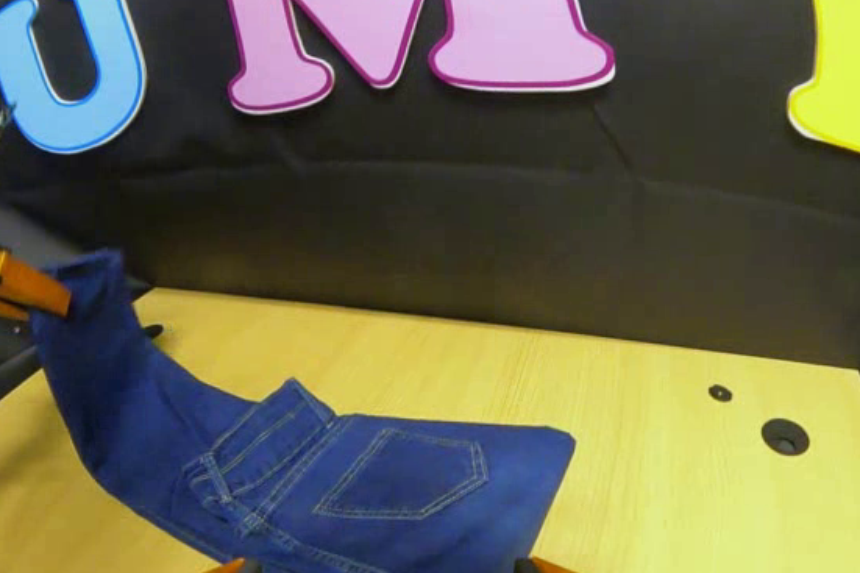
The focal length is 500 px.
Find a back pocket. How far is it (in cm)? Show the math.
Pixel: (414, 472)
Edge pixels: (346, 472), (485, 477)
Size in pixels = sqrt((485 - 346)**2 + (477 - 472)**2) = 139 px
Actual size ~ 11.8 cm
Distance = focal length * actual size / size in pixels = 500 * 11.8 / 139 = 42.4 cm
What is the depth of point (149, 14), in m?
0.412
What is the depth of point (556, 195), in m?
0.419
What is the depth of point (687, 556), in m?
0.292
